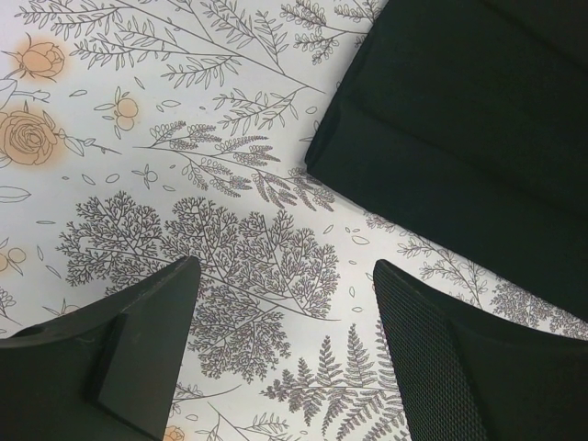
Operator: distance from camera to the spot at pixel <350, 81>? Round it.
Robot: 20cm
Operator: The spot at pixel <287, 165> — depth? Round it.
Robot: 20cm
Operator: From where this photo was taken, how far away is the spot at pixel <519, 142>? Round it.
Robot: 22cm
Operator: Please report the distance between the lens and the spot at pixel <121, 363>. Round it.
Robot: 8cm
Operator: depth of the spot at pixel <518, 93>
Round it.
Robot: 21cm
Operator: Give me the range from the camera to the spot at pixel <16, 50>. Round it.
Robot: 17cm
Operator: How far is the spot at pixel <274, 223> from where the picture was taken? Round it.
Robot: 20cm
